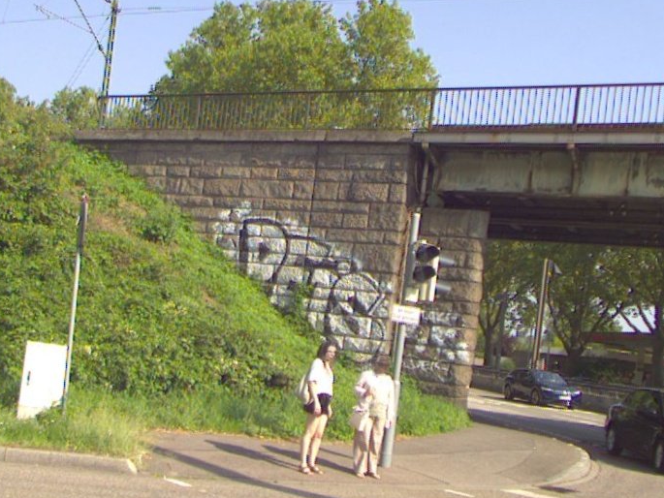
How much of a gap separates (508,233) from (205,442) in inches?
685

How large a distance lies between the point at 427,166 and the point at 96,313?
984cm

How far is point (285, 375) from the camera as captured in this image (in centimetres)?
1699

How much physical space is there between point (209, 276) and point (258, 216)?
7.94 ft

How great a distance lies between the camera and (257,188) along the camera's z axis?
80.2ft

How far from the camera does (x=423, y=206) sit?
23.7 metres

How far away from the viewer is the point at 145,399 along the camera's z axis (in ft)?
50.1

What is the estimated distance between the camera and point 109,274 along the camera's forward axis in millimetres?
19882

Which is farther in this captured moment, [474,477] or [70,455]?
[474,477]

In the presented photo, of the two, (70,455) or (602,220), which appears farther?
(602,220)

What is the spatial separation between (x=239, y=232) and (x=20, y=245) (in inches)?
256

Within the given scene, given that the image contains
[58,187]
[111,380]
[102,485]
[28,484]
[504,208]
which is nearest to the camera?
[28,484]

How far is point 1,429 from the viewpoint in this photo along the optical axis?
1060cm

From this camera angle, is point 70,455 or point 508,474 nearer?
point 70,455

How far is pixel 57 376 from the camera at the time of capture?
12.4 m

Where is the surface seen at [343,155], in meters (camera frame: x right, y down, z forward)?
(0.23, -2.16, 23.67)

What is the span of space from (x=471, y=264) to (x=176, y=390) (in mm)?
9311

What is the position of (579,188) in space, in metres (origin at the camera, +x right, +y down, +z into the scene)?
(5.40, -1.25, 22.36)

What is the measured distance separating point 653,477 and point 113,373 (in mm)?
9617

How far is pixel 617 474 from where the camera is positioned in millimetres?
17231

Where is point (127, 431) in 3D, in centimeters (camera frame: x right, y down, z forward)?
(-238, 204, 1084)

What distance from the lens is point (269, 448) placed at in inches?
537

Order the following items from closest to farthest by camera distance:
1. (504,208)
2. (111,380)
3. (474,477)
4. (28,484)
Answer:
(28,484) < (474,477) < (111,380) < (504,208)
